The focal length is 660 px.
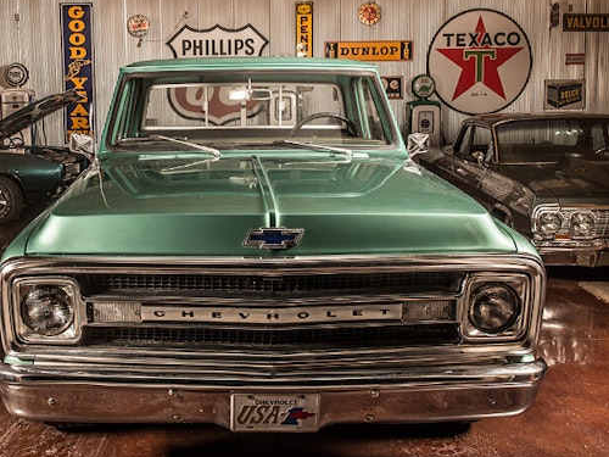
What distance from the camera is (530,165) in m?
5.68

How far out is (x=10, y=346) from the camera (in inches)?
81.5

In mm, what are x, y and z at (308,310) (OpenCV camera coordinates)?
(12, 253, 2063)

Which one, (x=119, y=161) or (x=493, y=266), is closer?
(x=493, y=266)

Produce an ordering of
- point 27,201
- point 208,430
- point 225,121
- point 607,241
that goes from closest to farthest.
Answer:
point 208,430 < point 225,121 < point 607,241 < point 27,201

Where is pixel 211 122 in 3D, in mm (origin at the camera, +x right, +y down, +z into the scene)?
(-489, -556, 3405)

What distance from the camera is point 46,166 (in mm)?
7600

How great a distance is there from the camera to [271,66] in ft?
10.8

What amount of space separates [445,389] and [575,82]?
35.3 ft

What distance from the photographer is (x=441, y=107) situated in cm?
1122

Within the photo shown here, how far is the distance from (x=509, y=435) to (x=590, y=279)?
3040 mm

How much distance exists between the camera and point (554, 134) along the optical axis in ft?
20.0

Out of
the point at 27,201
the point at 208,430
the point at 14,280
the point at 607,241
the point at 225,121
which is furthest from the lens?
the point at 27,201

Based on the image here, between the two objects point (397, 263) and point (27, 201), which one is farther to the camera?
point (27, 201)

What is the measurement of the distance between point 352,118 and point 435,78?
836 cm

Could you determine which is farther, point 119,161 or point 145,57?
point 145,57

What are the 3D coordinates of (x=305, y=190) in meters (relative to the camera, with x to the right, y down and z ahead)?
(0.00, -0.14, 2.36)

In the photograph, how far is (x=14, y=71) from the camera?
35.6ft

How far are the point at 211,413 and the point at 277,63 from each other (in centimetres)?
189

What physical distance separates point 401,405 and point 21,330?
4.01ft

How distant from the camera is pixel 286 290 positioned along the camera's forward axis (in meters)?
2.08

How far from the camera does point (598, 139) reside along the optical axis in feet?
20.0

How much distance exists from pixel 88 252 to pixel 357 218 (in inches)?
33.5
